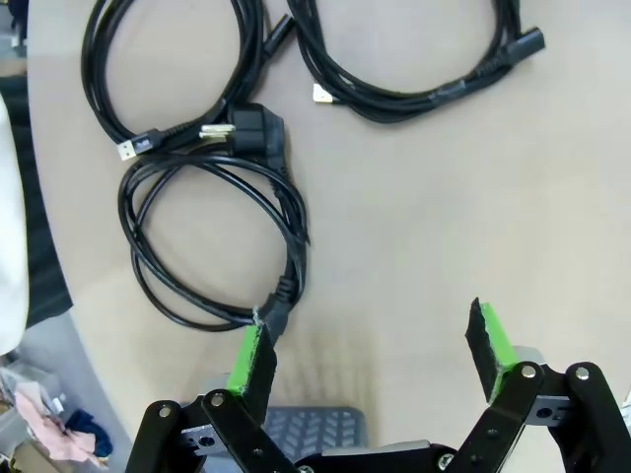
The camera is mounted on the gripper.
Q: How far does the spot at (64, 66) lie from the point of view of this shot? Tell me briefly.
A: Looks like 9.7in.
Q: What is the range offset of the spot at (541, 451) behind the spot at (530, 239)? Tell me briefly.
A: Just about 2.3in.
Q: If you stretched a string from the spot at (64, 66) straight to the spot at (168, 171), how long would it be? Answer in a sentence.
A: My estimate is 6.5in.
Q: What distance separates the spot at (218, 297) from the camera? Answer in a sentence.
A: The spot at (218, 297) sits about 11.3in away.
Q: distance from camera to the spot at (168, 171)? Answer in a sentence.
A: I'd say 10.0in.
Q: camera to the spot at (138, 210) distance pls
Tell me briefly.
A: 10.8in from the camera.
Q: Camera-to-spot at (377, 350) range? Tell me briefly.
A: Looks like 11.1in.
